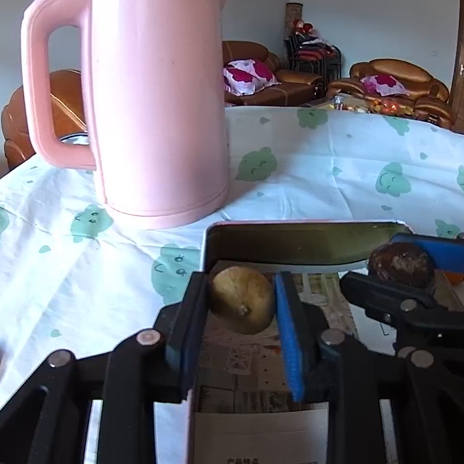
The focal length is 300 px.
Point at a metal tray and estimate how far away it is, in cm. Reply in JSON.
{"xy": [298, 245], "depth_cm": 21.7}
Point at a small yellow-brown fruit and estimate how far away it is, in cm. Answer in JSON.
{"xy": [242, 301], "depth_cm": 10.6}
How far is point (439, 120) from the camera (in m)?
2.658
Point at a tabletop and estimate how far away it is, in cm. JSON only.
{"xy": [347, 174], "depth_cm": 35.5}
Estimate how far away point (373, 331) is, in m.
0.169
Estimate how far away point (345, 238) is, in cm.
21.0
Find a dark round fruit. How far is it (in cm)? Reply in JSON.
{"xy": [399, 264], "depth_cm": 13.1}
